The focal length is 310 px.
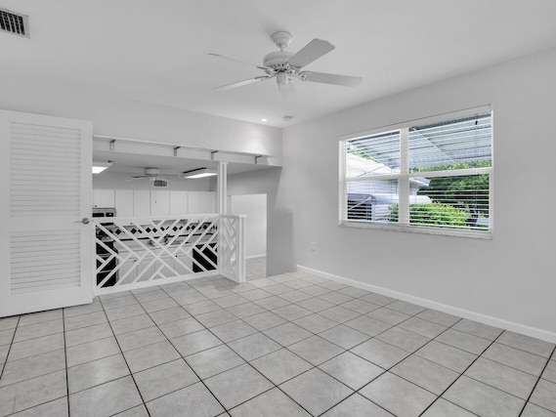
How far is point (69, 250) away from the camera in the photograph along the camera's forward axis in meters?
3.40

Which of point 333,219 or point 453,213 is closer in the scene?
point 453,213

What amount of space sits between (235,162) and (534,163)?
12.6 ft

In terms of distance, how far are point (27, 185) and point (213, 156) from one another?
233cm

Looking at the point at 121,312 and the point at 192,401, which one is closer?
the point at 192,401

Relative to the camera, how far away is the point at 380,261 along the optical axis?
3.93 metres

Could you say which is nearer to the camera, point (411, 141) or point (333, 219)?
point (411, 141)

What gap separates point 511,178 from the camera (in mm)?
2819

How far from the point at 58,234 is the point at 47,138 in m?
1.03

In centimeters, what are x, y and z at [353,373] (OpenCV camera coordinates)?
(53, 116, 215)

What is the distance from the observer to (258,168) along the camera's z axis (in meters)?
6.04

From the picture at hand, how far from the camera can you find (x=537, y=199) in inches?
105

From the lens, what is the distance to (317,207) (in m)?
4.84

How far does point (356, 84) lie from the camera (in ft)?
8.12

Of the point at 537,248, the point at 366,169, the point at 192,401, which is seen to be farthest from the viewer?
the point at 366,169

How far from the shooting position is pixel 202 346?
8.35 feet

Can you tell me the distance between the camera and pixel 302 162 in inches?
200

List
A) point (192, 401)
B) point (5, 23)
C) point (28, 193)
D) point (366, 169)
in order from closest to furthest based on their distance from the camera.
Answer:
point (192, 401) < point (5, 23) < point (28, 193) < point (366, 169)

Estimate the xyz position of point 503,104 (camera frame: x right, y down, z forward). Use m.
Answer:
(2.12, -0.97, 2.85)

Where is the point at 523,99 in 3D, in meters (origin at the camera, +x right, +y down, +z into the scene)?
(2.21, -0.99, 2.74)

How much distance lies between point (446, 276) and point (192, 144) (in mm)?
3636

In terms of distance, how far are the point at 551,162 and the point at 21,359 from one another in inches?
179

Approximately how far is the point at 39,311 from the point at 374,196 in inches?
161
